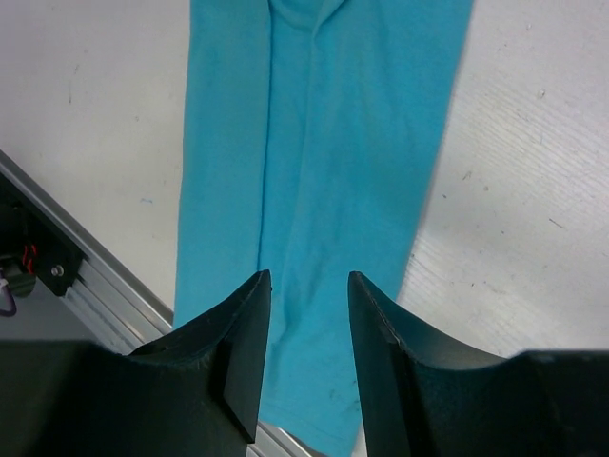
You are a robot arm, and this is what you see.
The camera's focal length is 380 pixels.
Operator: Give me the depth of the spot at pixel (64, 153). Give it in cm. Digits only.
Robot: 41.2
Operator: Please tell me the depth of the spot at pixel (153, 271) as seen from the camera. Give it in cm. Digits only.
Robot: 38.9
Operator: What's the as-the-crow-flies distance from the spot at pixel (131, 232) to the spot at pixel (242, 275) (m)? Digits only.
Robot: 0.141
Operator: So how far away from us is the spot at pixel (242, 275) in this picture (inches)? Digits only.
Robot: 13.4
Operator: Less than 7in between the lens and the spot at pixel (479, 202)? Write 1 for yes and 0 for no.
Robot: 0
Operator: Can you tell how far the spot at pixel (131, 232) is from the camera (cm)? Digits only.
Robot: 39.1
